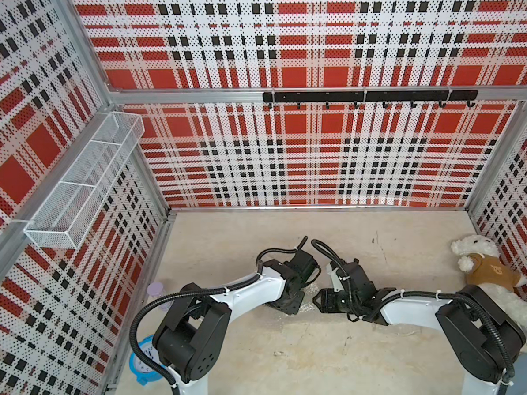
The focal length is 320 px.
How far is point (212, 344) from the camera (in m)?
0.488
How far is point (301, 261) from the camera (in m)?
0.767
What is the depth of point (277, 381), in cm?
84.4
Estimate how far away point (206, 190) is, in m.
1.229
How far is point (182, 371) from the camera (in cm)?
49.0
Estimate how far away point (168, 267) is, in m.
1.075
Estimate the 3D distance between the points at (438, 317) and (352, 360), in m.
0.418
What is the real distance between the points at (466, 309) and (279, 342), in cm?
52.3
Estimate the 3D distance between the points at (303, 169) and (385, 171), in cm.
30.1
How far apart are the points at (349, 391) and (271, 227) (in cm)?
61.0
